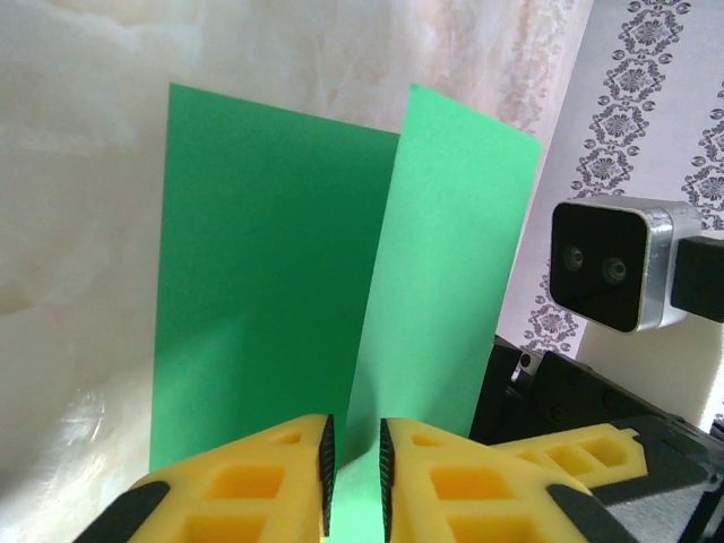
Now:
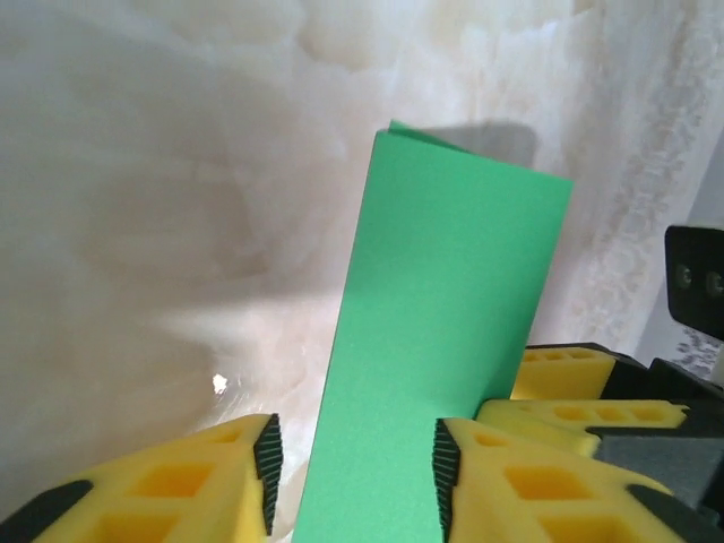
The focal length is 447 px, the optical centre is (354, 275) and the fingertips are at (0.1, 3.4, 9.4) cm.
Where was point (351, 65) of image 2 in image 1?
[124, 15]
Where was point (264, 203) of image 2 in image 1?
[4, 215]
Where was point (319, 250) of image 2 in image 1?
[115, 268]
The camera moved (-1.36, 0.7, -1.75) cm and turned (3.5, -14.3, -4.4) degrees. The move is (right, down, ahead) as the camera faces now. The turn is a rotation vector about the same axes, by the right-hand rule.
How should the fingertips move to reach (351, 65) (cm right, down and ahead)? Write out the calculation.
Same point in image 1: (124, 15)
Lens distortion: small
Corrected for the turn = (124, 15) rotated by (-3.5, 14.3, 4.4) degrees = (273, 59)
Shift in x = 273 − 351 = -78 px
Pixels from centre = 273 − 354 = -81 px
Depth = (focal length × move right − pixels from centre × move ahead) / shift = (447 × (-1.36) − (-81) × (-1.75)) / (-78) = (-607.92 − 141.75) / (-78) = -749.67 / (-78) = 9.6 cm
Right of the camera = (x − centre x) × depth / focal length = (351 − 354) × 9.6 / 447 = -0.1 cm
Down from the camera = (y − centre y) × depth / focal length = (65 − 275) × 9.6 / 447 = -4.5 cm
From the fingertips = (right, down, depth) − fingertips = (-0.1, -4.5, 9.6) − (0.1, 3.4, 9.4) = (-0.2, -7.9, 0.2) cm
Between the fingers? no
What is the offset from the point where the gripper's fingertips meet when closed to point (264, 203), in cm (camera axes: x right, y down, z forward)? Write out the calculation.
Same point in image 1: (4, 215)
Lens distortion: small
Corrected for the turn = (4, 215) rotated by (-3.5, 14.3, 4.4) degrees = (162, 230)
Shift in x = 162 − 264 = -102 px
Pixels from centre = 162 − 354 = -192 px
Depth = (focal length × move right − pixels from centre × move ahead) / shift = (447 × (-1.36) − (-192) × (-1.75)) / (-102) = (-607.92 − 336) / (-102) = -943.92 / (-102) = 9.3 cm
Right of the camera = (x − centre x) × depth / focal length = (264 − 354) × 9.3 / 447 = -1.9 cm
Down from the camera = (y − centre y) × depth / focal length = (203 − 275) × 9.3 / 447 = -1.5 cm
From the fingertips = (right, down, depth) − fingertips = (-1.9, -1.5, 9.3) − (0.1, 3.4, 9.4) = (-2.0, -4.9, -0.1) cm
Between the fingers? no
